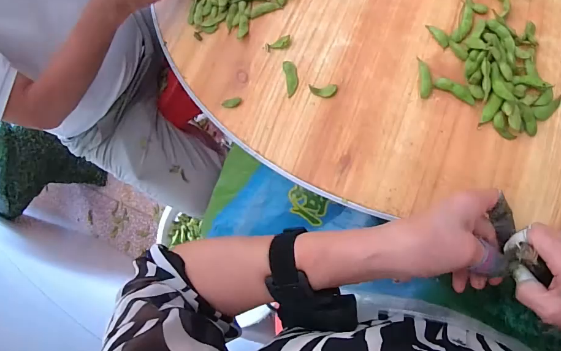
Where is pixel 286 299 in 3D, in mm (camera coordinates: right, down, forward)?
(1, 100, 296)

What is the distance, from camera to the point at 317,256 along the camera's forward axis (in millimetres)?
283

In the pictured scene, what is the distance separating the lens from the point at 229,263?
0.30 m

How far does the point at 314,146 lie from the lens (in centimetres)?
39.3

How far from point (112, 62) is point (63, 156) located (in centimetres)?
84.0

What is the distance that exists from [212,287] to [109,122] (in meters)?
0.55

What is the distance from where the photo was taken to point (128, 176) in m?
0.72

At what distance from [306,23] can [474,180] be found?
0.858 feet

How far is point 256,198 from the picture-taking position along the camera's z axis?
523mm

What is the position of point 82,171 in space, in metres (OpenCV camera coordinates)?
(-0.808, 0.008, 1.373)

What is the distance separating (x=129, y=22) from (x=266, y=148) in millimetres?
488

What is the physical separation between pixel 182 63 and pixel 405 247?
1.209 ft

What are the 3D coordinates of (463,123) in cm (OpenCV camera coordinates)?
(18.2, -5.1, 34.3)

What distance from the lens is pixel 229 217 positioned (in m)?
0.53

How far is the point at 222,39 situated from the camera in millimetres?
455

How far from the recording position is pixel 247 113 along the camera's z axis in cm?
42.7

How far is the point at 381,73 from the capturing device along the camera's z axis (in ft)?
1.24
